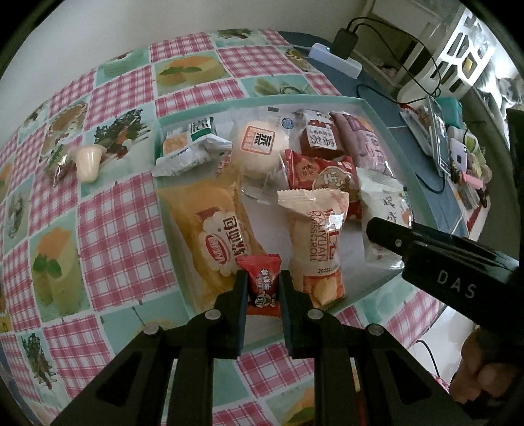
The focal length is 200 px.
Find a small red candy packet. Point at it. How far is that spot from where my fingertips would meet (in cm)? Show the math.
Where the fingertips would meet: pixel (260, 278), depth ≈ 13.1 cm
Small red candy packet: pixel (264, 278), depth ≈ 11.9 cm
Ahead = object depth - fingertip depth = 11.9 - 13.1 = -1.2 cm
Right of the fingertips ≈ 0.2 cm
Down from the fingertips ≈ -0.3 cm
Straight-line distance = √(ahead² + right² + down²) = √((-1.2)² + 0.2² + (-0.3)²) = 1.3 cm
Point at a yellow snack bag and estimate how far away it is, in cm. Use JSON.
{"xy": [213, 236], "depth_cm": 12.3}
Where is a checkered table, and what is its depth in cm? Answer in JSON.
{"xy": [114, 236], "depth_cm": 16.1}
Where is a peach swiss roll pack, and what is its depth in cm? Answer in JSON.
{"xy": [317, 242], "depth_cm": 12.6}
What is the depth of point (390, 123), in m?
0.279
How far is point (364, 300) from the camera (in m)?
0.174
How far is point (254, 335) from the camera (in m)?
0.152
